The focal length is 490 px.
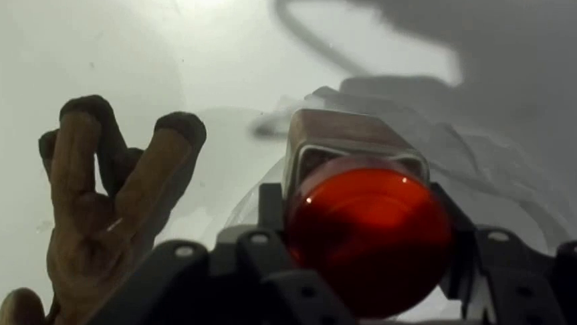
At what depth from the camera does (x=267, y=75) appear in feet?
1.11

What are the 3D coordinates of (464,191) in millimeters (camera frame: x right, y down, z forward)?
(111, 18, 318)

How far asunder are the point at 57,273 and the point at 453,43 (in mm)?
306

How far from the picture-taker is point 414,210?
13.0 cm

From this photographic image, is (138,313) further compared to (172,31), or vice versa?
(172,31)

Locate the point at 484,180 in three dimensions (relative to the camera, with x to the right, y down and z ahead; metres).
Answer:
(0.120, 0.011, 0.310)

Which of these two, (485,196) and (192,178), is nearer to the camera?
(485,196)

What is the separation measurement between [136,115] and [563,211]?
0.988 feet

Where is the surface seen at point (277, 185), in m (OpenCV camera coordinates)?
(-0.004, 0.007, 0.161)

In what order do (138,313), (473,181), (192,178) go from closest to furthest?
1. (138,313)
2. (473,181)
3. (192,178)

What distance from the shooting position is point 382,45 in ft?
1.08

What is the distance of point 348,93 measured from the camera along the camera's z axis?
0.34 m

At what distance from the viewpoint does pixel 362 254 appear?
0.13 meters

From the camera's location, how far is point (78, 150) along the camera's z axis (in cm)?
31.3

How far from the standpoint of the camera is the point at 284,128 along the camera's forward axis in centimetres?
35.1

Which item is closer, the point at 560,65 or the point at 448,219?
the point at 448,219

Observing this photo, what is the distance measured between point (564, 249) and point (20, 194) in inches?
14.98

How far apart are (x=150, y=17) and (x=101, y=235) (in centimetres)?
14.8

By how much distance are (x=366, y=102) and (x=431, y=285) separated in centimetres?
22.2

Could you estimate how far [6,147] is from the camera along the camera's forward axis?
0.37 metres

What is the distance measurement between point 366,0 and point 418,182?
21.9 centimetres

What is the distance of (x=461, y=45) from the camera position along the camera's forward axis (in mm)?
326

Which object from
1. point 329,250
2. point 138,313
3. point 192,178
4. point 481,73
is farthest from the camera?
point 192,178
